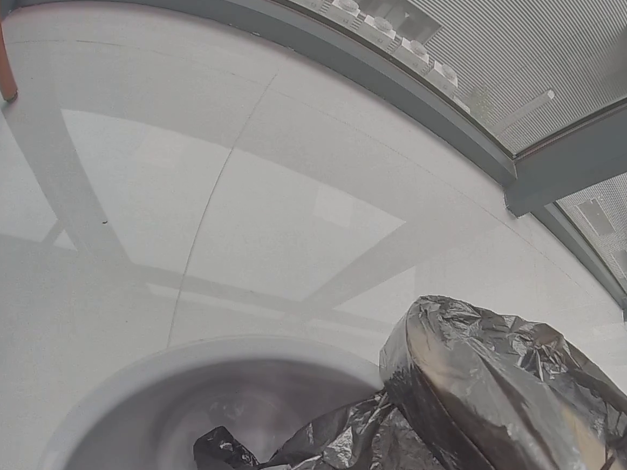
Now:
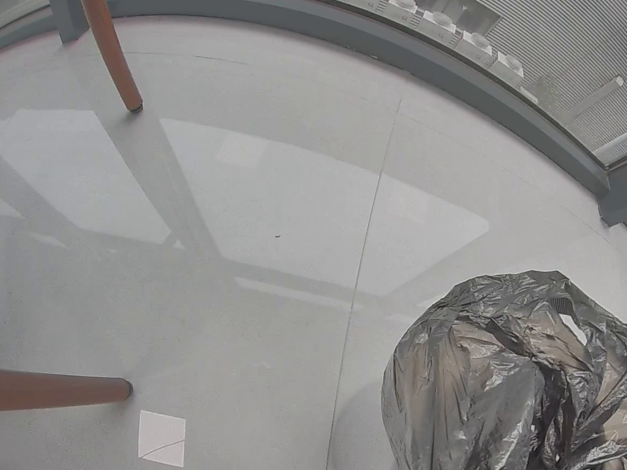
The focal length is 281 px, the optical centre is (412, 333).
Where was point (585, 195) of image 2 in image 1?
[492, 186]
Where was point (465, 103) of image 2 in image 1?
[354, 85]
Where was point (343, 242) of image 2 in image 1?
[177, 228]
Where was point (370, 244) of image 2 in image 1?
[209, 229]
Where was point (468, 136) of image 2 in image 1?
[350, 117]
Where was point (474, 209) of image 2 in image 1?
[346, 191]
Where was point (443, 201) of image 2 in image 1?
[307, 181]
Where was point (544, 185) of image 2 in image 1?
[440, 172]
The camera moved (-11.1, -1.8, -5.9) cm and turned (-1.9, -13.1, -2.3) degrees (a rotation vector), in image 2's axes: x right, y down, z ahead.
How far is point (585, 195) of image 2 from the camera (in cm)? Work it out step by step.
Match in image 1: (492, 186)
Lens distortion: too large to triangulate
Depth by eye ≈ 66.8 cm
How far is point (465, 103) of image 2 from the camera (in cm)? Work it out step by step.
Match in image 1: (354, 85)
Lens distortion: too large to triangulate
Depth by eye ≈ 50.5 cm
